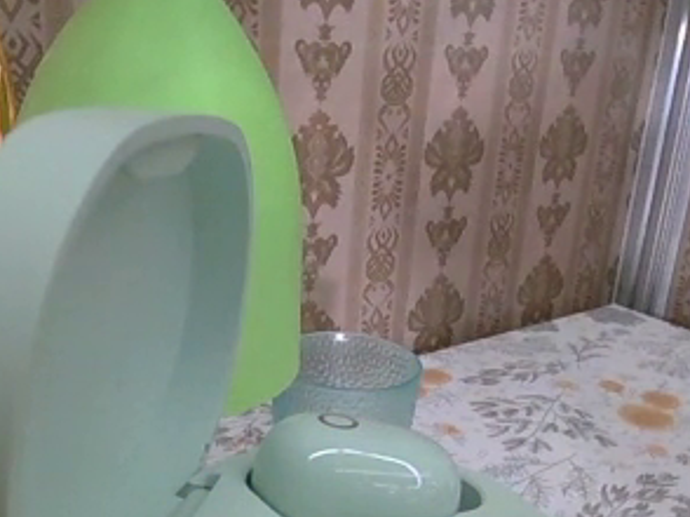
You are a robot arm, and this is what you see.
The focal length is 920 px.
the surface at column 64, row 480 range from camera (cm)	7.5
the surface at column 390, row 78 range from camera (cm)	67.3
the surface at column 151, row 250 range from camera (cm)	8.9
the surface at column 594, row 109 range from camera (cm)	84.2
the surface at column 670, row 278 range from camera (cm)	93.1
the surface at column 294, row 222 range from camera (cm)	25.0
